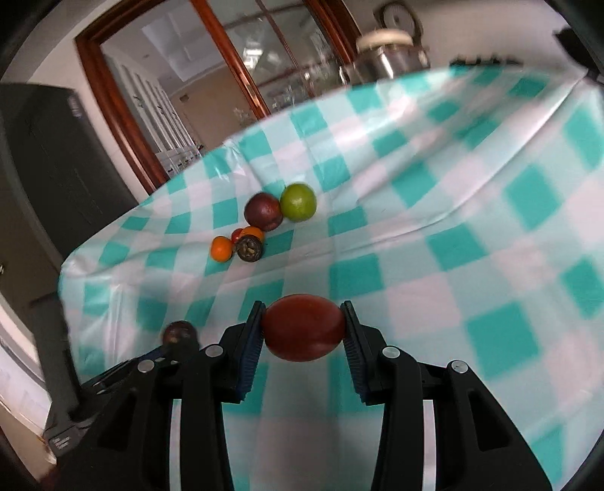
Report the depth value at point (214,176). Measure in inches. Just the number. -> 17
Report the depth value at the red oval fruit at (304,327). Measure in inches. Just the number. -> 4
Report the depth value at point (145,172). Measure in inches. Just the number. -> 41
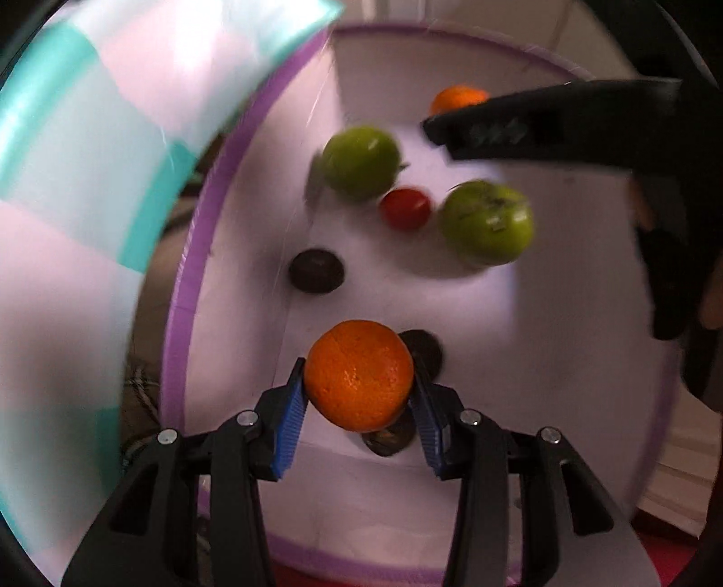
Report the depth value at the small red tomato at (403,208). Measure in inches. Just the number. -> 7
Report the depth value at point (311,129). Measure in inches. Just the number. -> 7
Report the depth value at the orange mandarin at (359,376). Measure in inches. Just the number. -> 4
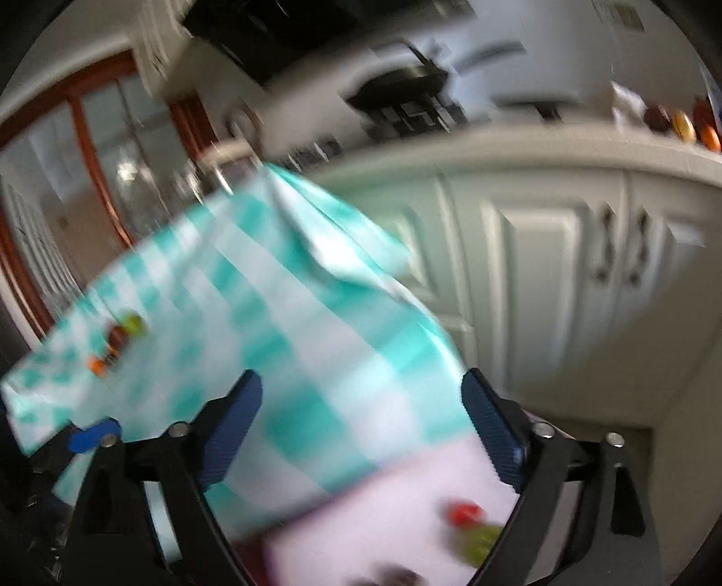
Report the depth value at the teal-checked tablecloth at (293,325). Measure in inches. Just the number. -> 11
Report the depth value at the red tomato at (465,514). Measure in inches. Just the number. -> 9
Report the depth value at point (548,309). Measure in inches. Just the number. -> 16
